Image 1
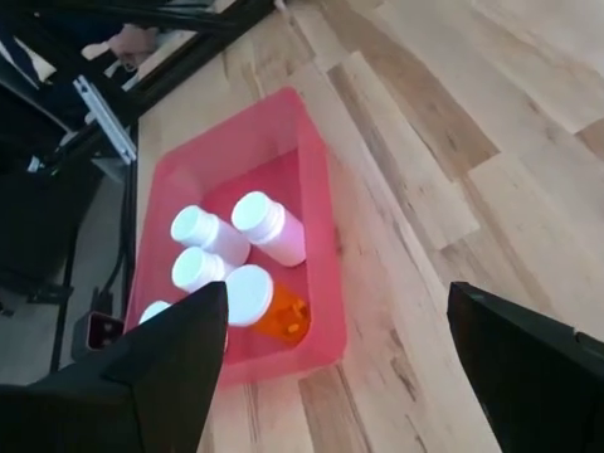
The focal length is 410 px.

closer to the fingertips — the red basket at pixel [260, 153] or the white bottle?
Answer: the white bottle
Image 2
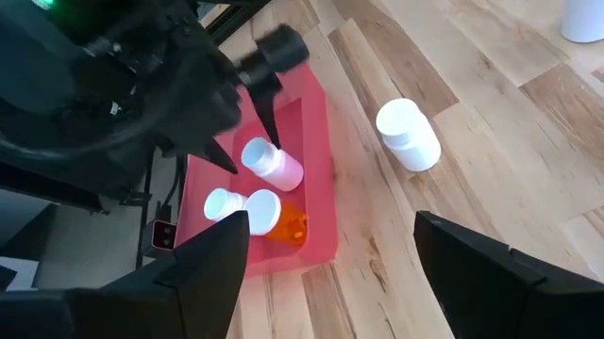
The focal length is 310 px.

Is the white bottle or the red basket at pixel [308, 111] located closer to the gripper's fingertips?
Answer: the white bottle
